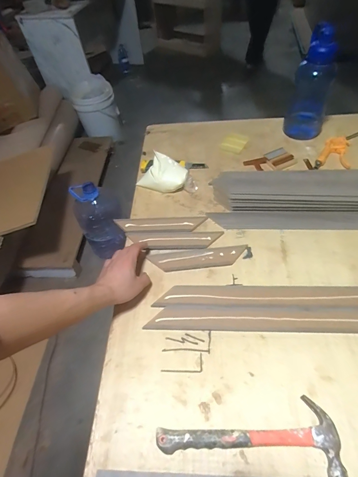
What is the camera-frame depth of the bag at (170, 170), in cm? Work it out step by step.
Edge pixels: (150, 167), (195, 191)
True size across the line of sight ≈ 13.7 cm
Size in pixels = √((195 - 150)² + (191 - 167)²) = 51 px
Focal length ≈ 290 px
Distance from the camera = focal length · true size / size in pixels = 290 · 13.7 / 51 = 77.9 cm
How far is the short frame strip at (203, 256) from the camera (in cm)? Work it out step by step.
Edge pixels: (146, 257), (244, 251)
True size across the line of sight ≈ 21.6 cm
Size in pixels = √((244 - 146)² + (257 - 251)²) = 98 px
Distance from the camera = focal length · true size / size in pixels = 290 · 21.6 / 98 = 63.9 cm
